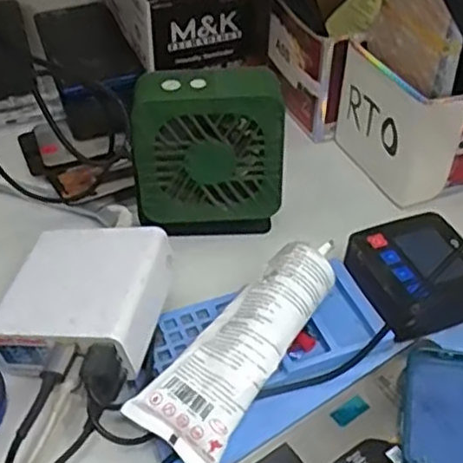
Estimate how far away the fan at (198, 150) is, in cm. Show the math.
Edge pixels: (207, 68), (207, 234)
Actual size ≈ 11.0 cm
Apparent size = 234 - 68 = 166 px
Focal length ≈ 680 px
Distance = focal length * actual size / apparent size = 680 * 11.0 / 166 = 45.1 cm
